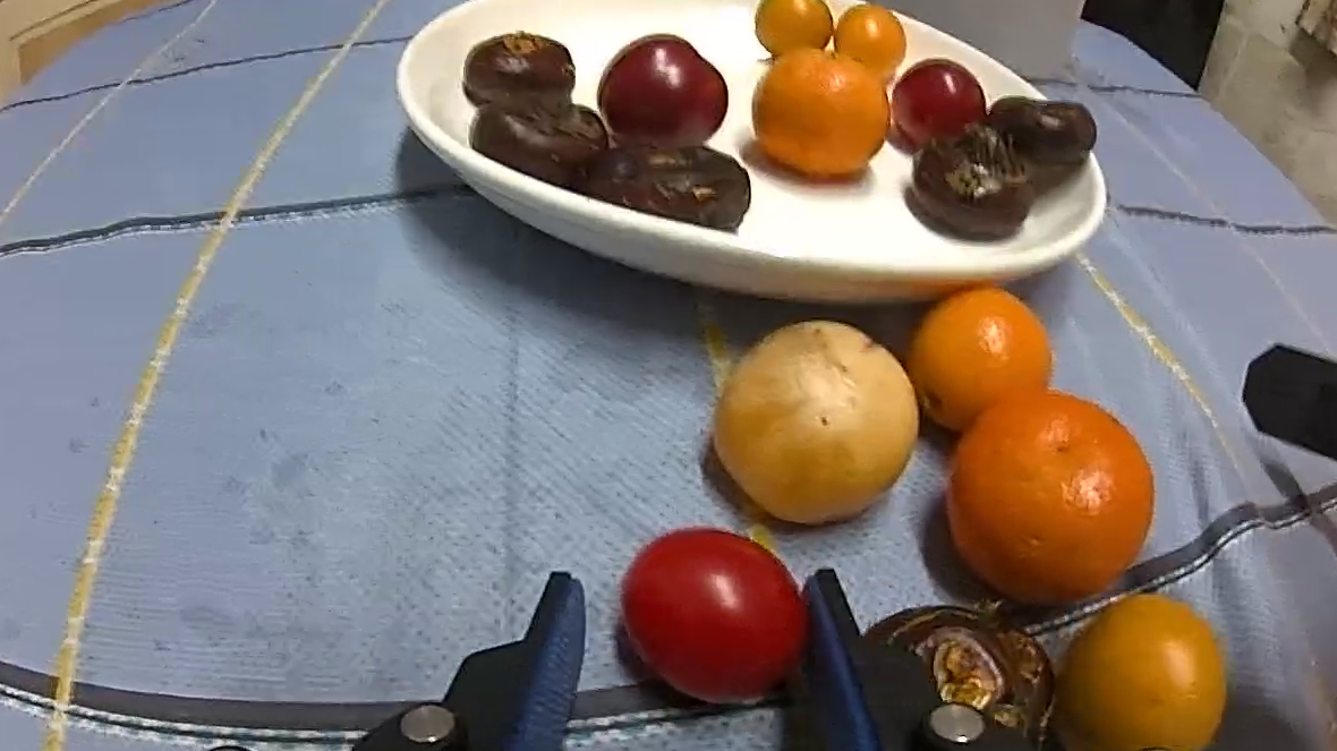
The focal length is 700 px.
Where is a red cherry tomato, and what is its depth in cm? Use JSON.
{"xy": [712, 609], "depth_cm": 10.6}
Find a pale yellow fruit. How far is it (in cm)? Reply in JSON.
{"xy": [818, 410], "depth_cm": 13.0}
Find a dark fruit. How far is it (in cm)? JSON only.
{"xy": [661, 93], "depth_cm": 19.5}
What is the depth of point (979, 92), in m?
0.23
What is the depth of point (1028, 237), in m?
0.21
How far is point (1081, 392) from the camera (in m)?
0.18
